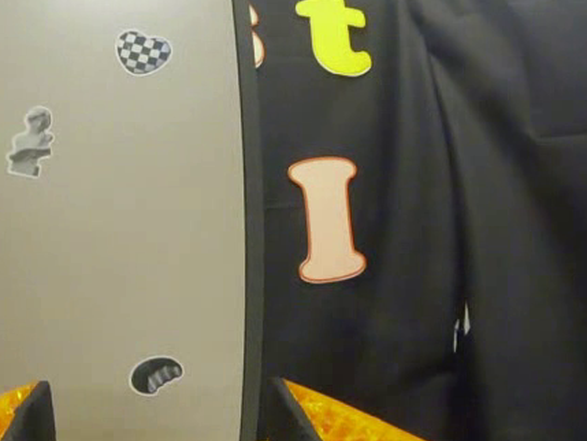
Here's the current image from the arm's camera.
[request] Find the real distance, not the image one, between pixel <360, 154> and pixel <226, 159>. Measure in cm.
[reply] 69
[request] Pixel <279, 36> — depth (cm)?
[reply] 102
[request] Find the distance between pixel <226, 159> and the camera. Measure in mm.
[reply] 358
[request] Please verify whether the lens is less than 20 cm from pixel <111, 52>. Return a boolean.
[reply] false
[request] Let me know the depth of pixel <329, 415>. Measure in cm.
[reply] 12
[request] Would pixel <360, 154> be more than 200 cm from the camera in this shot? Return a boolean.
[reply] false
